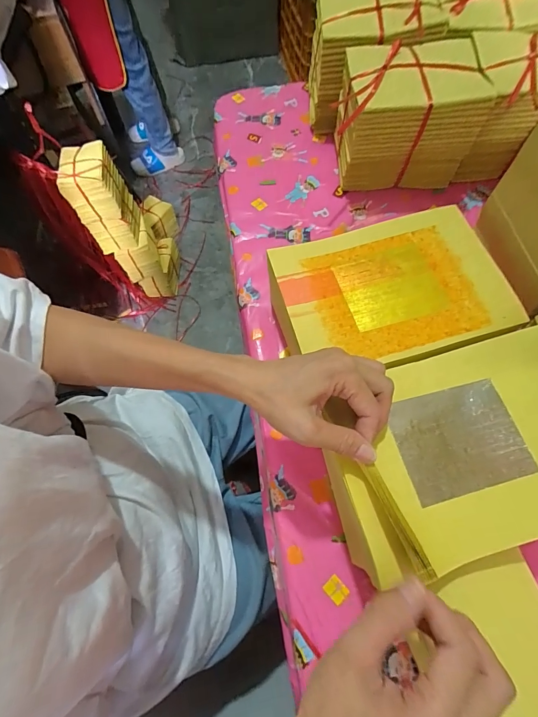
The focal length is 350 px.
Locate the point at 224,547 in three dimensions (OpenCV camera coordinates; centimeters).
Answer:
(-6.1, 26.3, 48.8)

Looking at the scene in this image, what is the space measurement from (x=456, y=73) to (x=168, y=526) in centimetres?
64.0

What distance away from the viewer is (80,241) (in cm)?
110.5

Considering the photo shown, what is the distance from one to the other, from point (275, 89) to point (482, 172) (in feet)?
1.23

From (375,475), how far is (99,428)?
1.129 feet

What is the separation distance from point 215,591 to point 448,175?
0.66 metres

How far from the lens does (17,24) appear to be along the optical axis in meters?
1.01

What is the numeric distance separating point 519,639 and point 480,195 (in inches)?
21.06

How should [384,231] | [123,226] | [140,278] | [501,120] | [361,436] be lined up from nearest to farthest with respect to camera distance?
1. [361,436]
2. [384,231]
3. [501,120]
4. [123,226]
5. [140,278]

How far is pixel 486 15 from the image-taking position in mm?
466

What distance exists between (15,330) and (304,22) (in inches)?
68.60

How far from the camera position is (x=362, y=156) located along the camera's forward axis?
1.550 feet

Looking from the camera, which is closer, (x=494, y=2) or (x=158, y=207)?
(x=494, y=2)

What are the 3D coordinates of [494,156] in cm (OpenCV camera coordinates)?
(31.4, -28.1, 48.9)

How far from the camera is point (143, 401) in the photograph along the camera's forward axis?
21.58 inches

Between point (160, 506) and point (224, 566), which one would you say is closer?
point (160, 506)

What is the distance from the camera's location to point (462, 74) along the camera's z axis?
0.42 metres

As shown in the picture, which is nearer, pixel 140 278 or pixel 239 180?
pixel 239 180

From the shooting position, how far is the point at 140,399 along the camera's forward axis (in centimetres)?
55.4

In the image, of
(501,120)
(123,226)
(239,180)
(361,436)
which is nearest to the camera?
(361,436)

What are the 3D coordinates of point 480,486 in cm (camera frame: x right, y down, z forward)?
(17.5, 10.6, 29.2)

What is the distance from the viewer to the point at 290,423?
26.0 cm

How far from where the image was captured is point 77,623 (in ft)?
0.76
